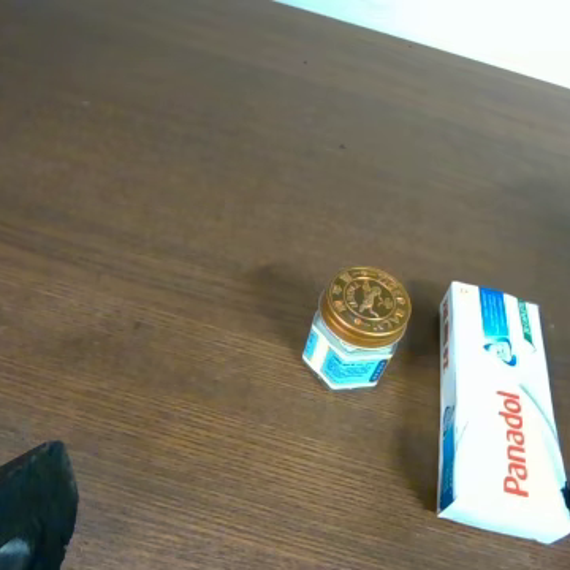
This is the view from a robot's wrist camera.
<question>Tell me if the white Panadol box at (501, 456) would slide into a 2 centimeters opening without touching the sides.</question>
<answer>no</answer>
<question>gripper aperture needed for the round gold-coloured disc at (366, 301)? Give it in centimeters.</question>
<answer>about 3.9 centimeters</answer>
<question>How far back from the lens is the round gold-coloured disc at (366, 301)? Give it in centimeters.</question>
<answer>about 22.4 centimeters</answer>
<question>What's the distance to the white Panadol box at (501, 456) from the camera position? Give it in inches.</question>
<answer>about 8.5 inches</answer>
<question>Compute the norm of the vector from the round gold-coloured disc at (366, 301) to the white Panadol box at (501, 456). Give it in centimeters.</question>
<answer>about 8.7 centimeters</answer>
